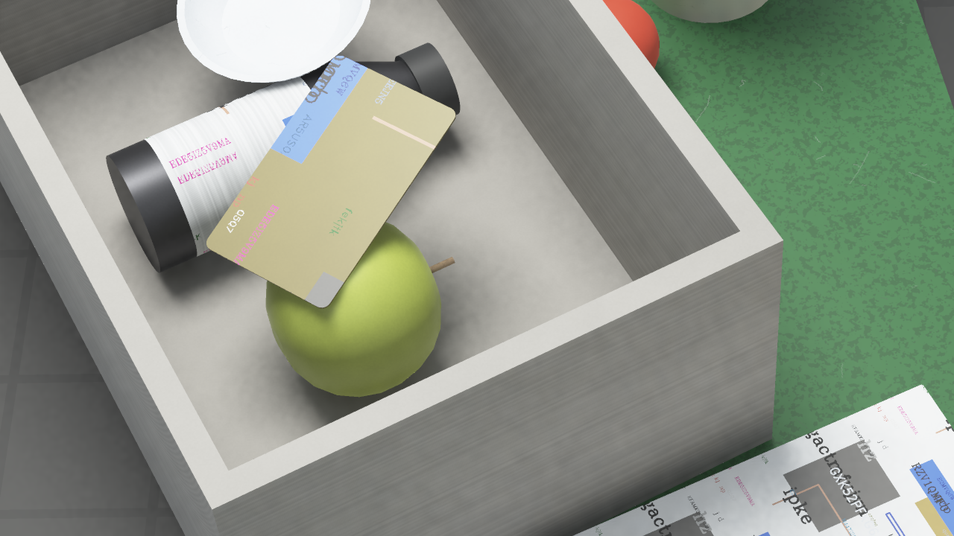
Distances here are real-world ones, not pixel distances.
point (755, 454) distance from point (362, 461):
179 mm.
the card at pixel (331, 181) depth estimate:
888 mm.
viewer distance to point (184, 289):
953 mm.
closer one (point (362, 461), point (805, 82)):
Point (362, 461).
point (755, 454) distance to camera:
898 mm.
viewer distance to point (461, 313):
939 mm.
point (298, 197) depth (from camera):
889 mm.
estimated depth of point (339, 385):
887 mm.
